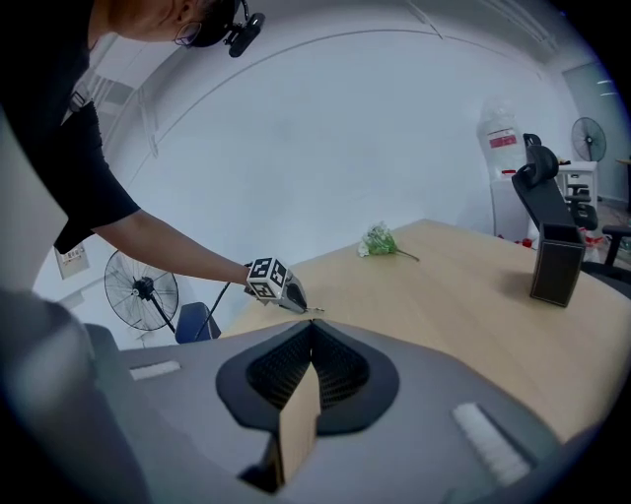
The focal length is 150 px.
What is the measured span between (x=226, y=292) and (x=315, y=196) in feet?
3.231

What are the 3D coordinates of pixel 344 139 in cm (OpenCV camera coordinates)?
(17.9, -58.1, 68.3)

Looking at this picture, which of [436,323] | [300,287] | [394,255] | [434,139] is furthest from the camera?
[434,139]

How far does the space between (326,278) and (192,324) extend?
2.612 ft

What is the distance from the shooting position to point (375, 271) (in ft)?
1.550

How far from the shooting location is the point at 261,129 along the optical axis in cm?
71.2

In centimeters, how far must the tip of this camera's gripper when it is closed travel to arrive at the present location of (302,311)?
33.5

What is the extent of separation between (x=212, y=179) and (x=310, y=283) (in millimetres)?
909

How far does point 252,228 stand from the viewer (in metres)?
0.887

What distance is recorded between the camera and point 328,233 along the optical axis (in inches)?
32.98

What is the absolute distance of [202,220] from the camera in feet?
3.015

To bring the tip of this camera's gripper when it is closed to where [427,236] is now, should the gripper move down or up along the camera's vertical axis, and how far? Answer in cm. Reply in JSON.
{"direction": "up", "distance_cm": 9.9}

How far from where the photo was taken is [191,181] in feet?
2.781

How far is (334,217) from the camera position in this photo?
2.650 feet

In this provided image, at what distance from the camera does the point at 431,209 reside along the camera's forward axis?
71.7 centimetres

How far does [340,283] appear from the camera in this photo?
499 millimetres

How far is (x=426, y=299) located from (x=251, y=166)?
3.229ft

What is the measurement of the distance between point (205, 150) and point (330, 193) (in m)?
0.896

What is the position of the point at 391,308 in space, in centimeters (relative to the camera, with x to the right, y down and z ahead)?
(18.0, 13.5, 29.4)

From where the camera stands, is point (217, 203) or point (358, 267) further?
point (217, 203)

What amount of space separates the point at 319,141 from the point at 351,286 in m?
0.745

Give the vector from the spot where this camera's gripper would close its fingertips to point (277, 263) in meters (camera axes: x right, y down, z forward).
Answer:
(-0.071, -0.017, 0.237)

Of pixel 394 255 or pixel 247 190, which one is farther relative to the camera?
pixel 247 190

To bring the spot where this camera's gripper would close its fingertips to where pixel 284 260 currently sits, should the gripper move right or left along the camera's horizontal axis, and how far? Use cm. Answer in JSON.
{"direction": "left", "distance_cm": 15.8}

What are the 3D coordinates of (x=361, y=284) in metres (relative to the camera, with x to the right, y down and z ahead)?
(0.154, 0.113, 0.436)

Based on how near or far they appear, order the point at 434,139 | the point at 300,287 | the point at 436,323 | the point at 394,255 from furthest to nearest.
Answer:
the point at 434,139, the point at 394,255, the point at 300,287, the point at 436,323

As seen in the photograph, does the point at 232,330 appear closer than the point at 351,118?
Yes
